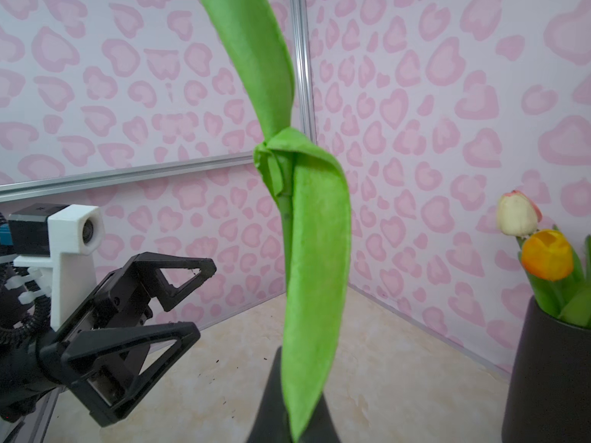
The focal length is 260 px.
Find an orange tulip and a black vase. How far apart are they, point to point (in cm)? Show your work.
Orange tulip: at (546, 248), depth ≈ 21.6 cm
Black vase: at (566, 399), depth ≈ 26.5 cm
Difference across the image ≈ 16.9 cm
Depth difference = 26.5 − 21.6 = 4.9 cm
Distance = √(difference across the image² + depth difference²) = √(16.9² + 4.9²) = 17.6 cm
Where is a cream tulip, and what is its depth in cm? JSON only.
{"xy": [518, 213], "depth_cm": 27.7}
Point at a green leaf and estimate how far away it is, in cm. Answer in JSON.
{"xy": [579, 310], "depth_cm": 24.4}
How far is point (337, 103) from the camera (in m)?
0.701
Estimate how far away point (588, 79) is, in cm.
32.5
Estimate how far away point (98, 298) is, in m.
0.216
